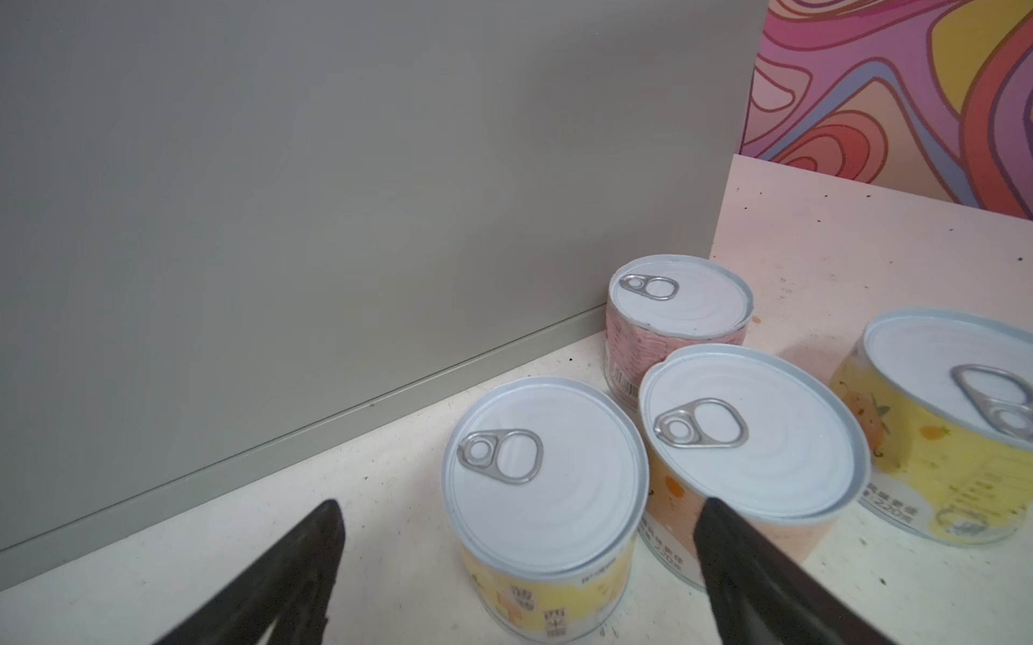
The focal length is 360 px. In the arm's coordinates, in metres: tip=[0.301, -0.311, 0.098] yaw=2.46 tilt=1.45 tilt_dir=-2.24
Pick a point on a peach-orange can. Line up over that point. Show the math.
Peach-orange can: pixel (755, 430)
Spot straight below the gripper: (522, 571)
Offset right in the image ≈ 0.089 m
Offset up in the image ≈ 0.038 m
Image right, in the arm's axes = (cos(yaw), sin(yaw)) = (cos(2.46), sin(2.46)) = (-0.777, 0.630)
Image up, in the arm's axes = (-sin(yaw), cos(yaw)) = (-0.630, -0.777)
Move = offset right · image right + offset up · image up = 0.089 · (-0.777, 0.630) + 0.038 · (-0.630, -0.777) = (-0.093, 0.027) m
Goal = tip + move = (0.301, -0.311) + (-0.093, 0.027) = (0.208, -0.284) m
Length of the move = √((-0.093)² + 0.027²) = 0.097 m
Lined up already (within 0.02 m)? 0.097 ≥ 0.02, so no
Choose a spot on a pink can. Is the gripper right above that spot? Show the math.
Pink can: pixel (679, 296)
Spot straight below the gripper: (522, 571)
Offset right in the image ≈ 0.091 m
Offset up in the image ≈ 0.121 m
Image right, in the arm's axes = (cos(yaw), sin(yaw)) = (cos(2.46), sin(2.46)) = (-0.777, 0.630)
Image up, in the arm's axes = (-sin(yaw), cos(yaw)) = (-0.630, -0.777)
Move = offset right · image right + offset up · image up = 0.091 · (-0.777, 0.630) + 0.121 · (-0.630, -0.777) = (-0.147, -0.037) m
Goal = tip + move = (0.301, -0.311) + (-0.147, -0.037) = (0.154, -0.348) m
Length of the move = √((-0.147)² + (-0.037)²) = 0.152 m
Lined up (within 0.02 m)? 0.152 ≥ 0.02, so no
